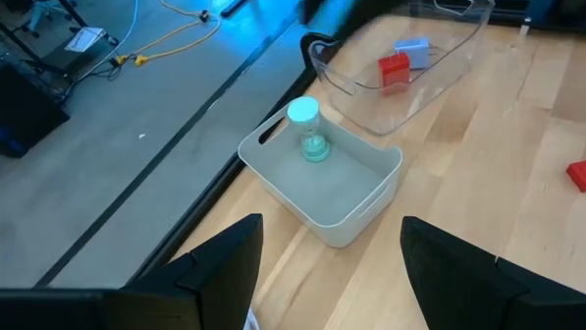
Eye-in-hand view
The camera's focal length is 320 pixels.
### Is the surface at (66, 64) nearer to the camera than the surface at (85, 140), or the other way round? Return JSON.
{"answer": "surface at (85, 140)"}

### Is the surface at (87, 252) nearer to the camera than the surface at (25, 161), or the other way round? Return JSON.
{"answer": "surface at (87, 252)"}

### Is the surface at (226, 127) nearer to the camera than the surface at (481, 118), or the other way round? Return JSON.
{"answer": "surface at (481, 118)"}

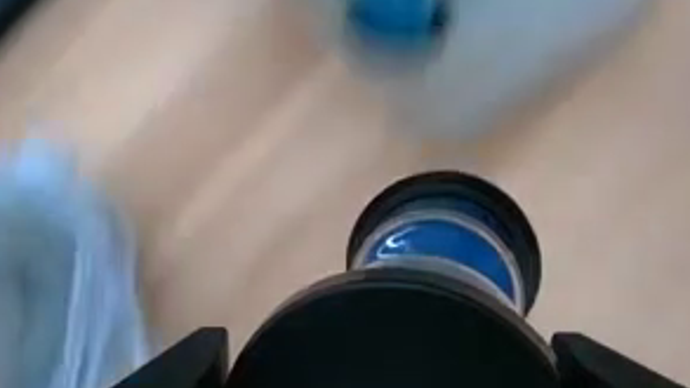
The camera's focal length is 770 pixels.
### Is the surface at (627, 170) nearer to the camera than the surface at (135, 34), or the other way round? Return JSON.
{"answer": "surface at (627, 170)"}

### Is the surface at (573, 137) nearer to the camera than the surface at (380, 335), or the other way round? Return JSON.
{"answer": "surface at (380, 335)"}

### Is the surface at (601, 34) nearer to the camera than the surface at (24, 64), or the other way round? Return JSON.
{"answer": "surface at (601, 34)"}

